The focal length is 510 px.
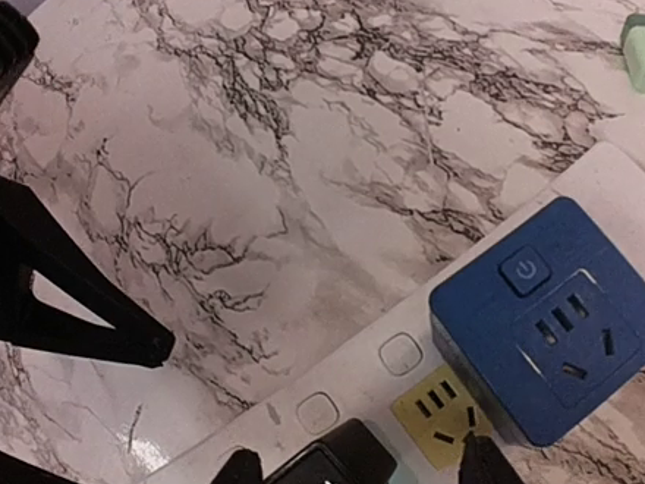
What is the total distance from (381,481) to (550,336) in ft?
0.227

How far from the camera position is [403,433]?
0.189 meters

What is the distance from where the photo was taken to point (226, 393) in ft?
0.790

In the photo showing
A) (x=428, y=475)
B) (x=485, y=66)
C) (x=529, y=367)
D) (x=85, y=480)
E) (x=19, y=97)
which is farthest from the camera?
(x=19, y=97)

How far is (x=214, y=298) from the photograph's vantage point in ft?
0.860

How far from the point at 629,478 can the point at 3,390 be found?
0.350 meters

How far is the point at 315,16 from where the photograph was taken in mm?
327

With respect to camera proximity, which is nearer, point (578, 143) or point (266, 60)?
point (578, 143)

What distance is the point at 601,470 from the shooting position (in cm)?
18.8

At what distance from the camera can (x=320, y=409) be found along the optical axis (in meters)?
0.199

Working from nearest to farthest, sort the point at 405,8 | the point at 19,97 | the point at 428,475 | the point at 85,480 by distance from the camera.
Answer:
the point at 428,475
the point at 85,480
the point at 405,8
the point at 19,97

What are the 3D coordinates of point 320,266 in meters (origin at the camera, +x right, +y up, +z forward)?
(-0.001, -0.012, 0.256)

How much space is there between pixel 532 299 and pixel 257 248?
0.527 feet

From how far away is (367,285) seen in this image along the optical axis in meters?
0.247

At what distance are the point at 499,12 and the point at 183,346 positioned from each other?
283 millimetres

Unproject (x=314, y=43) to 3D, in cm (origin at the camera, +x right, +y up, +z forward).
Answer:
(-0.6, 13.1, 31.7)

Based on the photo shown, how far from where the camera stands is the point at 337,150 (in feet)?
0.920

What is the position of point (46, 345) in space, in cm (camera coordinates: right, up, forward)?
(-10.4, -4.0, 17.0)

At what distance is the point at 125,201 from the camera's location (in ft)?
0.985

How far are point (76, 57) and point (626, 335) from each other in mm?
426

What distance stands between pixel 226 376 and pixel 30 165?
23.1cm

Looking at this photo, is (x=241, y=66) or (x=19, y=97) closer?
(x=241, y=66)

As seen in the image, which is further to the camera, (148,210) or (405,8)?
(405,8)
